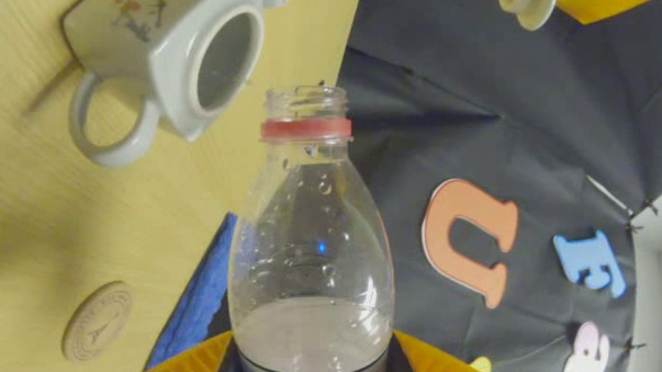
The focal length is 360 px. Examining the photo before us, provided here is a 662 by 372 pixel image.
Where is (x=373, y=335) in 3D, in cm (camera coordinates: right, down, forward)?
(1.4, 5.4, 10.6)

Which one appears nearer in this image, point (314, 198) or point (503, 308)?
point (314, 198)

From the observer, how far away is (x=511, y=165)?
91.4 cm

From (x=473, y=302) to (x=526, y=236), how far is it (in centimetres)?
26.8

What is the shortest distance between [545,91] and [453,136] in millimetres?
324

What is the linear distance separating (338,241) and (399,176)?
2.373 feet

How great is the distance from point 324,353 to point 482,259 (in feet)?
2.68

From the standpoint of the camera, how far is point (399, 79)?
85.4 cm

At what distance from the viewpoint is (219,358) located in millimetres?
109

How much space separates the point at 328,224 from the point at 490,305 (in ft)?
2.67

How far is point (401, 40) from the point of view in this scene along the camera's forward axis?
33.87 inches

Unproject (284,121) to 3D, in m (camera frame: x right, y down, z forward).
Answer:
(-0.014, -0.022, 0.107)

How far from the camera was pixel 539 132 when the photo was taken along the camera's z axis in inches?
36.01

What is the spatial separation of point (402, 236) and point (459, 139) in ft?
1.04

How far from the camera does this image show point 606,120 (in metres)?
0.82

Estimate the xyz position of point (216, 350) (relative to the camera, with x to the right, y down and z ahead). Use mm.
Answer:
(-41, 68, 115)

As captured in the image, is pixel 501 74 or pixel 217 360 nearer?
pixel 217 360

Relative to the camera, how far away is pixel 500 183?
913 mm

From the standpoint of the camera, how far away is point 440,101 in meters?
0.85

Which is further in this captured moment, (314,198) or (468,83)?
(468,83)

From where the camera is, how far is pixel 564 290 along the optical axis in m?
0.82
